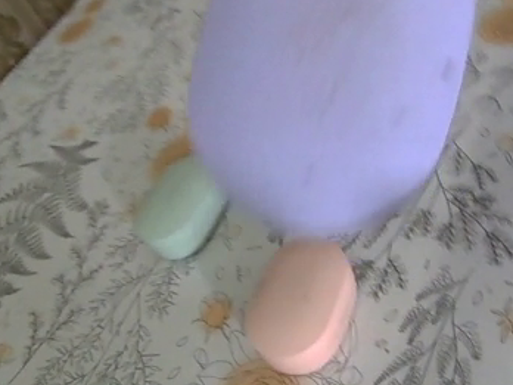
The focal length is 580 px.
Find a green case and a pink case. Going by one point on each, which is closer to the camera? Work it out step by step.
Green case: at (182, 210), depth ≈ 30.5 cm
Pink case: at (301, 306), depth ≈ 23.9 cm
Comparison: 23.9 < 30.5
Closer: pink case
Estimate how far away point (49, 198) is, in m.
0.40
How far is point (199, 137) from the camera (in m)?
0.09
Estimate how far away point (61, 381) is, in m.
0.29
